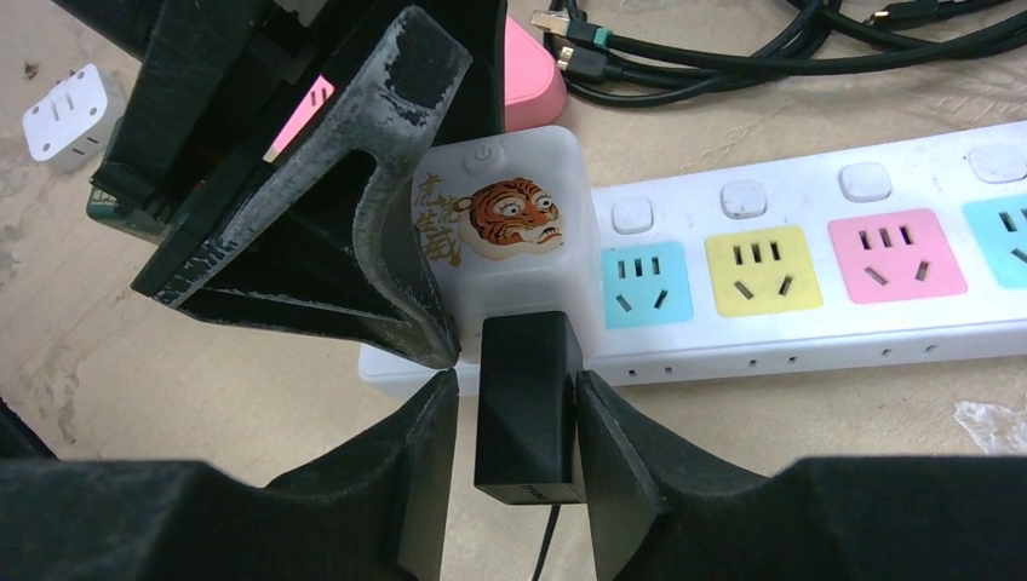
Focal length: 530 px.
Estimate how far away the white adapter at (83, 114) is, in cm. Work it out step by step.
Physical span ≈ 7.0 cm
Endpoints: (33, 157), (119, 85)
Span in pixels = sqrt((119 - 33)^2 + (157 - 85)^2) = 112 px
Distance from the camera = focal length * physical span / span in pixels = 530 * 7.0 / 112 = 33.1 cm
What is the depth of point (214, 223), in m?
0.090
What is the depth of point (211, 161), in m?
0.110
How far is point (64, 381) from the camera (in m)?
0.303
